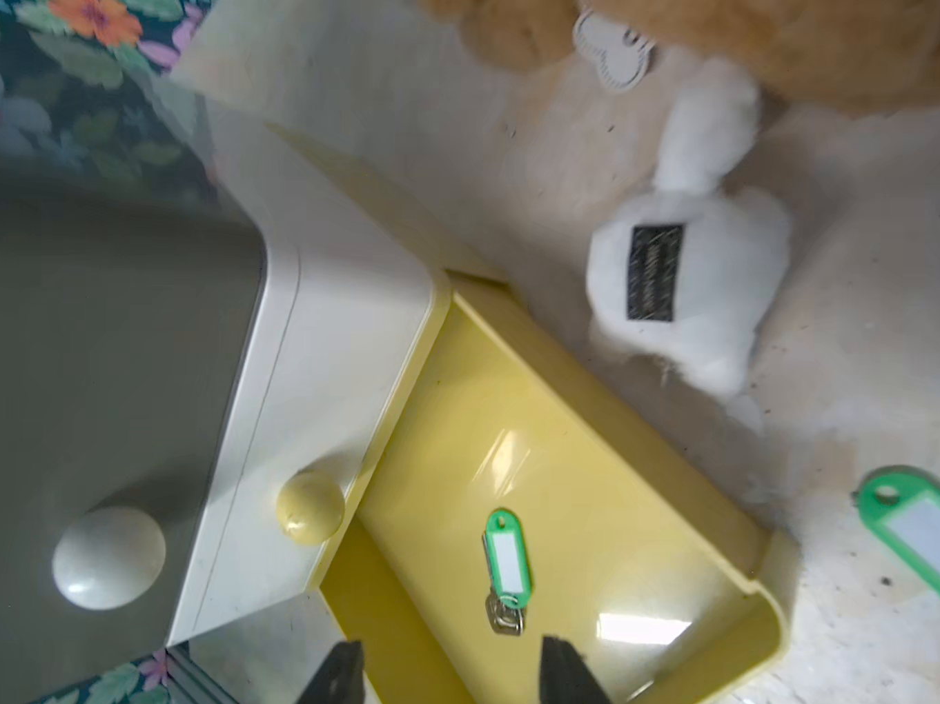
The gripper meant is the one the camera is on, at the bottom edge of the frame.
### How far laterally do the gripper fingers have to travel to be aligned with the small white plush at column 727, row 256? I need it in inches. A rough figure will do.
4 right

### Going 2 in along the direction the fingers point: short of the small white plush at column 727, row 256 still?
yes

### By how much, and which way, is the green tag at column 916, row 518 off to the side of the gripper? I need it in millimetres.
153 right

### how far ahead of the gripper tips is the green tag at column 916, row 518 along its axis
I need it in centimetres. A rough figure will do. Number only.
6

